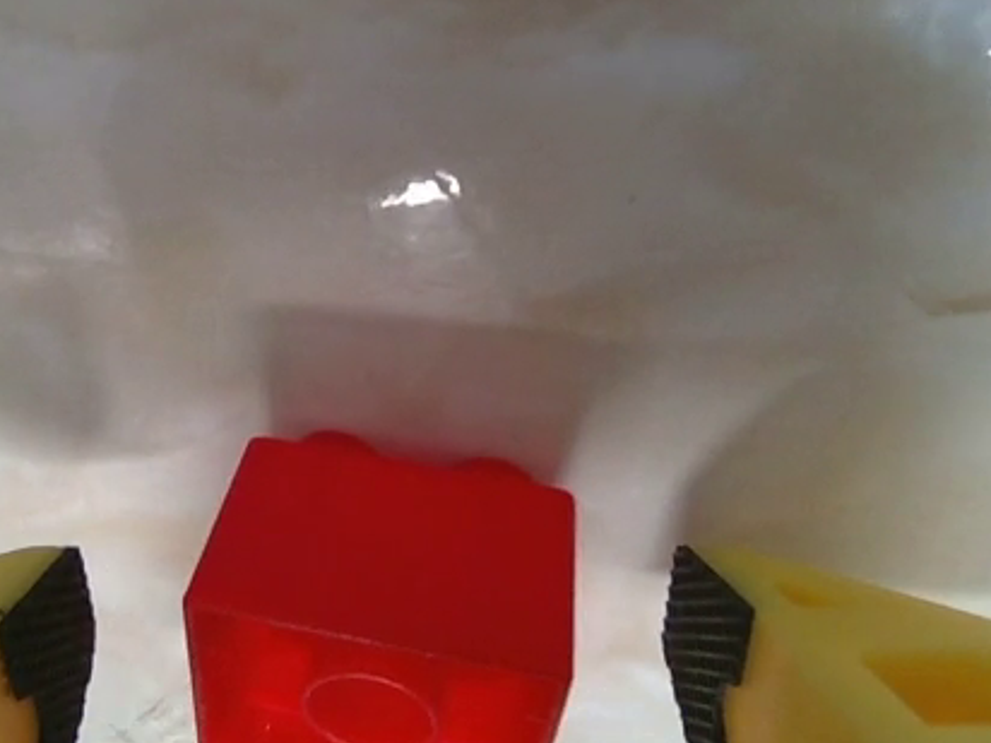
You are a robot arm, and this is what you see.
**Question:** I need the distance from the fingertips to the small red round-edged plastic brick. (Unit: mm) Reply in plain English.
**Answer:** Distance from the fingertips to the small red round-edged plastic brick: 17 mm.

